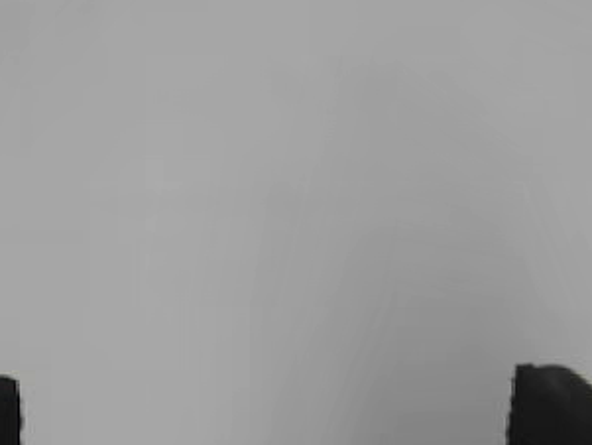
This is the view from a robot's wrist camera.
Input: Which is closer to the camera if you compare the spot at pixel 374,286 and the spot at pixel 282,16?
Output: the spot at pixel 374,286
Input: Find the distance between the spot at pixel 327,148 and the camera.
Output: 42.9 cm
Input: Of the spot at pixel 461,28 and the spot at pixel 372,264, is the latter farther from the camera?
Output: no
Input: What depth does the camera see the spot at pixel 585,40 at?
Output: 45.4 cm
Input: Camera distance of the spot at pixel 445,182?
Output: 41.8 cm
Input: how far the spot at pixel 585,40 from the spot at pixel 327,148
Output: 13.3 cm
